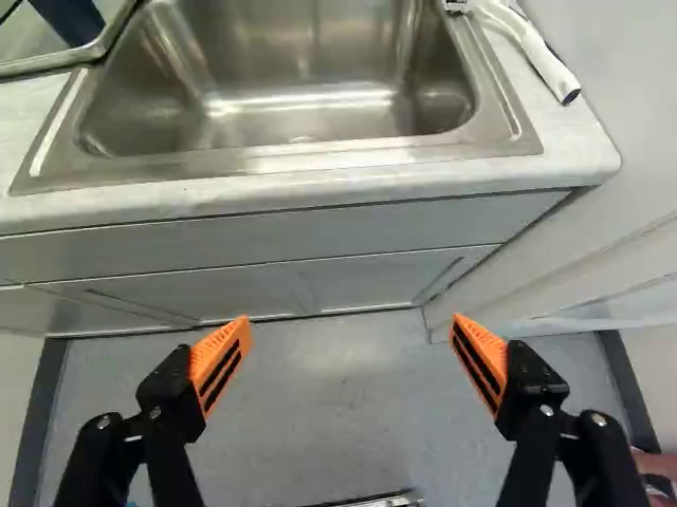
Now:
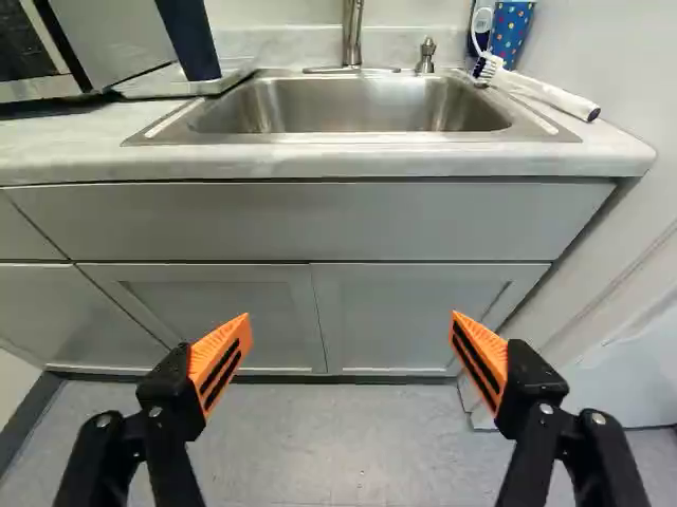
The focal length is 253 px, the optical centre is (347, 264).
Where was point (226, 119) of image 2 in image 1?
[124, 95]
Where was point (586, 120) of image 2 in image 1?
[561, 101]
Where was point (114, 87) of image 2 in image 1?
out of view
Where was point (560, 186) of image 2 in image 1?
[510, 197]
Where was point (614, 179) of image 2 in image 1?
[569, 187]
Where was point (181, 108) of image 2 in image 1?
[61, 99]
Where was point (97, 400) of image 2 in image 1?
[108, 353]
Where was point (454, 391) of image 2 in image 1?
[417, 315]
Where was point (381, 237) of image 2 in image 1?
[331, 243]
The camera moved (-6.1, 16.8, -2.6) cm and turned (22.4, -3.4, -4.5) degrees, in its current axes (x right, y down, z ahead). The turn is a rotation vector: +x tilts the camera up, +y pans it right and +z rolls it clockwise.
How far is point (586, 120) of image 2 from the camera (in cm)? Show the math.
In image 1: (561, 101)
Lens distortion: too large to triangulate
Estimated depth: about 37.8 cm
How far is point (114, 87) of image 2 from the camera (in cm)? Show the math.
In image 1: out of view, so can't triangulate
Estimated depth: about 48.5 cm
